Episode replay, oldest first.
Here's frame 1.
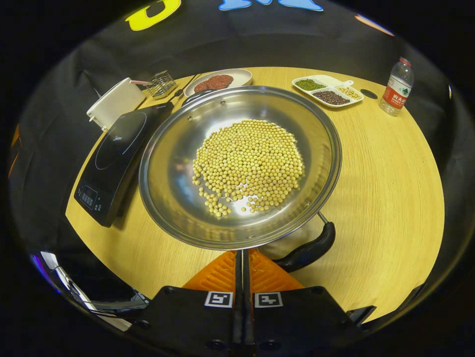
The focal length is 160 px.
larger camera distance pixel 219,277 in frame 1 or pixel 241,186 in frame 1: Pixel 241,186 in frame 1.
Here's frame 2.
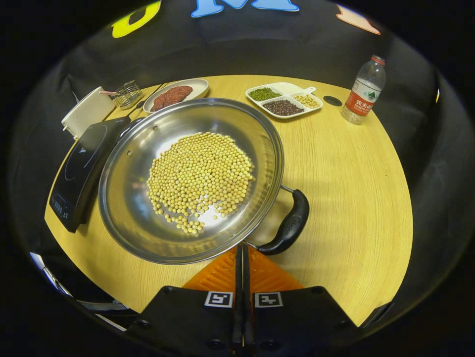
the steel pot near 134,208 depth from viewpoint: 19.9 centimeters.
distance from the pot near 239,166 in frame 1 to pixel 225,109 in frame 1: 11.1 centimeters.
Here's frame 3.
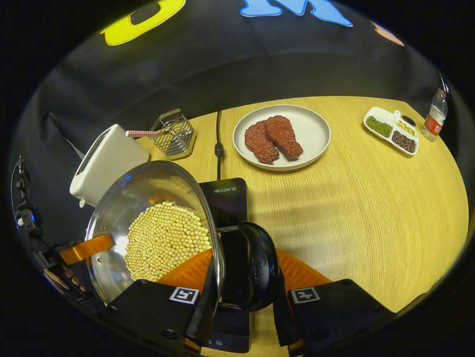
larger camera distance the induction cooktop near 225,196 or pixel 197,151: Pixel 197,151.
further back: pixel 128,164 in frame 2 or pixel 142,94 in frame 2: Pixel 142,94 in frame 2.
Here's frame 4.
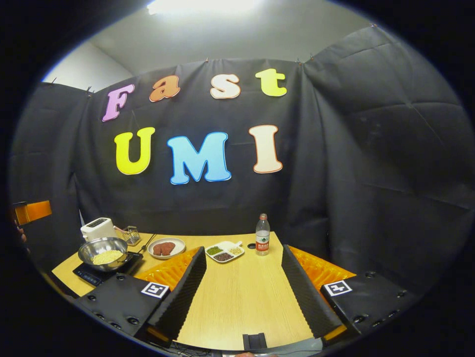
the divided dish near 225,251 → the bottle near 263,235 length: 20.7 centimeters.
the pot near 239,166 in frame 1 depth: 21.4 centimeters.
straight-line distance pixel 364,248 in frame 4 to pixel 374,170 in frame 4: 40.2 centimeters.
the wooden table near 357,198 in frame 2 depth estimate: 19.1 centimeters.
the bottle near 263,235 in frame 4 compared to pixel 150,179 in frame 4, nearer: The bottle near 263,235 in frame 4.
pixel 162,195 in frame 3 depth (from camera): 22.0 centimeters.
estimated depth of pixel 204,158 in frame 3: 35.4 centimeters.
